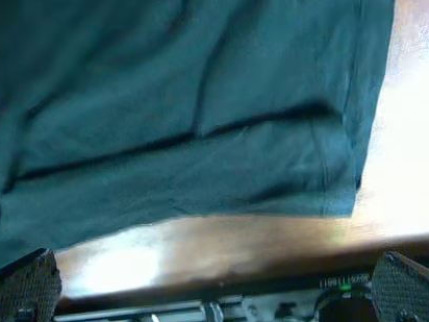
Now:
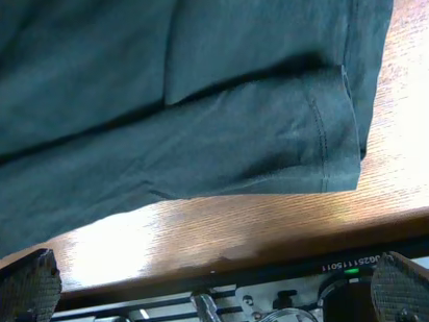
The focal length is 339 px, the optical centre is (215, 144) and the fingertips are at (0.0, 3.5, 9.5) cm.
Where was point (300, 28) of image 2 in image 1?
[310, 81]
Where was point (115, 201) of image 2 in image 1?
[139, 214]
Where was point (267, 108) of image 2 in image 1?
[281, 144]
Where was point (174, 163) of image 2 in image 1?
[198, 184]
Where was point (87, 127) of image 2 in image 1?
[125, 149]
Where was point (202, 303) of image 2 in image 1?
[210, 311]
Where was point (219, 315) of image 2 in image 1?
out of view
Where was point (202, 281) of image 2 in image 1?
[212, 291]
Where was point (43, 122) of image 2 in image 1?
[85, 141]
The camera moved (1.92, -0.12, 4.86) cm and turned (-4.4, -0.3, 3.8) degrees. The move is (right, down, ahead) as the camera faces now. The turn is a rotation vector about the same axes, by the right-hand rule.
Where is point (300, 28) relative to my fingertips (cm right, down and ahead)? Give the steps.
In image 1: (310, 81)
Lens distortion: small
With the camera's turn undone = (310, 81) rotated by (4.4, 0.3, -3.8) degrees = (308, 47)
Disparity in y = 47 - 28 = 19 px
Pixels from centre = 47 - 144 = -97 px
Depth = (focal length · move down - pixels from centre · move ahead) / disparity = (339 · (-0.12) - (-97) · 4.86) / 19 = (-40.68 - (-471.42)) / 19 = 430.74 / 19 = 22.7 cm
Right of the camera = (x - centre x) · depth / focal length = (300 - 215) · 22.7 / 339 = 5.7 cm
Down from the camera = (y - centre y) · depth / focal length = (28 - 144) · 22.7 / 339 = -7.8 cm
Offset = (right, down, depth) - fingertips = (5.7, -7.8, 22.7) - (0.0, 3.5, 9.5) = (5.7, -11.3, 13.2) cm
Would the fingertips close on that exact spot? no
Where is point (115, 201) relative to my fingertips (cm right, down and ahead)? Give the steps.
In image 1: (139, 214)
Lens distortion: small
With the camera's turn undone = (139, 214) rotated by (4.4, 0.3, -3.8) degrees = (146, 192)
Disparity in x = 146 - 115 = 31 px
Pixels from centre = 146 - 215 = -69 px
Depth = (focal length · move right - pixels from centre · move ahead) / disparity = (339 · 1.92 - (-69) · 4.86) / 31 = (650.88 - (-335.34)) / 31 = 986.22 / 31 = 31.8 cm
Right of the camera = (x - centre x) · depth / focal length = (115 - 215) · 31.8 / 339 = -9.4 cm
Down from the camera = (y - centre y) · depth / focal length = (201 - 144) · 31.8 / 339 = 5.3 cm
Offset = (right, down, depth) - fingertips = (-9.4, 5.3, 31.8) - (0.0, 3.5, 9.5) = (-9.4, 1.8, 22.3) cm
Would the fingertips close on that exact spot? no
